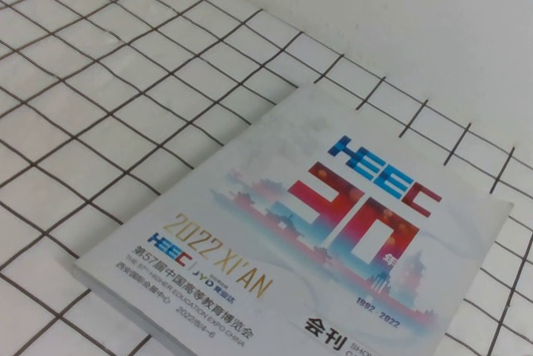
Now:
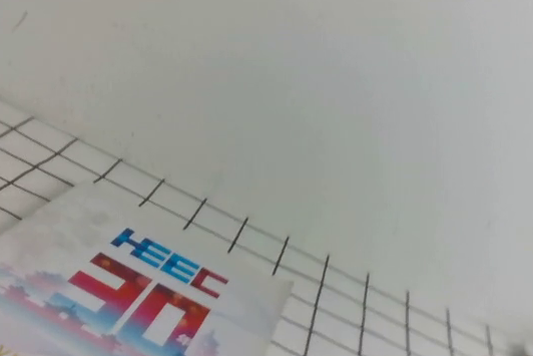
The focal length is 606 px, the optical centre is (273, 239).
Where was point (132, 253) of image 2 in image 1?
[348, 163]
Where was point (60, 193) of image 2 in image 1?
[285, 95]
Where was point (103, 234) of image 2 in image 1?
[321, 141]
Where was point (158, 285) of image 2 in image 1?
[370, 199]
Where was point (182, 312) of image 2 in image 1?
[391, 230]
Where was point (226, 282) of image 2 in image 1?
[439, 199]
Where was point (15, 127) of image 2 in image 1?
[245, 22]
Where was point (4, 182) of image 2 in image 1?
[235, 83]
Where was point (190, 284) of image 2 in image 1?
[402, 200]
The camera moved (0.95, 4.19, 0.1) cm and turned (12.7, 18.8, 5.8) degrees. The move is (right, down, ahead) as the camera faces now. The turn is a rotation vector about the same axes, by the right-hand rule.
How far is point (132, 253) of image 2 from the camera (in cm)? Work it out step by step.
Same point in image 1: (348, 163)
Lens distortion: small
With the camera's turn undone = (348, 163) rotated by (-12.7, -18.8, -5.8) degrees = (145, 302)
Shift in y = 302 - 253 = 49 px
Pixels from centre = 302 - 239 = 63 px
Depth = (focal length * move down - pixels from centre * move ahead) / shift = (606 * 4.19 - 63 * 0.1) / 49 = (2539.14 - 6.3) / 49 = 2532.84 / 49 = 51.7 cm
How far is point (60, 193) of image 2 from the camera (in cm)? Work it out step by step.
Same point in image 1: (285, 95)
Lens distortion: small
With the camera's turn undone = (285, 95) rotated by (-12.7, -18.8, -5.8) degrees = (74, 239)
Shift in y = 239 - 193 = 46 px
Pixels from centre = 239 - 239 = 0 px
Depth = (focal length * move down - pixels from centre * move ahead) / shift = (606 * 4.19 - 0 * 0.1) / 46 = (2539.14 - 0) / 46 = 2539.14 / 46 = 55.2 cm
